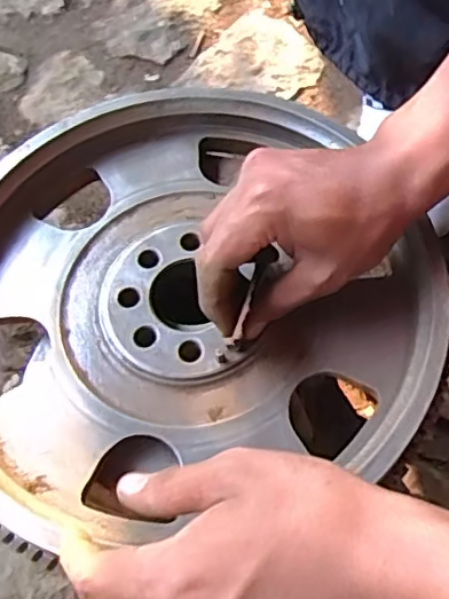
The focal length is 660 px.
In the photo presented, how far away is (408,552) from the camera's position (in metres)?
0.238

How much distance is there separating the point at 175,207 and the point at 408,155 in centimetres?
17.6

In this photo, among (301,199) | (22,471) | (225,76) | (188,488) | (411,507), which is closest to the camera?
(411,507)

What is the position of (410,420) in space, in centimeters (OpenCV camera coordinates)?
(9.9, 6.4, 35.4)

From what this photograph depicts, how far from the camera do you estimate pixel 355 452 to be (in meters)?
0.361

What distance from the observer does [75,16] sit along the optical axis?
3.118 ft

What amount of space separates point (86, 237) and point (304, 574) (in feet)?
0.889

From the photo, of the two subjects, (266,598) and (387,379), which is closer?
(266,598)

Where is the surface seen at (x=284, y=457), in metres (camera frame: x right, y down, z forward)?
(0.026, 0.065, 0.284)

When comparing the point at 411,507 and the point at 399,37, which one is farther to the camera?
the point at 399,37

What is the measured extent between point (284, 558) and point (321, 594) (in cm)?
2.0

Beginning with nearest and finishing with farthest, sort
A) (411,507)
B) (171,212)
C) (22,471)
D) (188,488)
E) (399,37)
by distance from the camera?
(411,507) < (188,488) < (22,471) < (171,212) < (399,37)

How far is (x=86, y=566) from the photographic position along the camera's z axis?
292 mm

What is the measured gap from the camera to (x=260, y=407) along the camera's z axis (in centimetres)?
39.0

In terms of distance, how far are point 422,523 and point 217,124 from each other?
32.2cm

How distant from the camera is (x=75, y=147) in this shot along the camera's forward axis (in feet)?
1.520

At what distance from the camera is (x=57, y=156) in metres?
0.459

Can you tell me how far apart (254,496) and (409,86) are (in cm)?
40.6

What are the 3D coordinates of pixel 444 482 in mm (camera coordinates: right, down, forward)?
(202, 166, 614)

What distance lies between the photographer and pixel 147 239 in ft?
1.457

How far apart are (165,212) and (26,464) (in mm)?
178

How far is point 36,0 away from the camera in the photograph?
3.176 feet

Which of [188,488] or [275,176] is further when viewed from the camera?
[275,176]
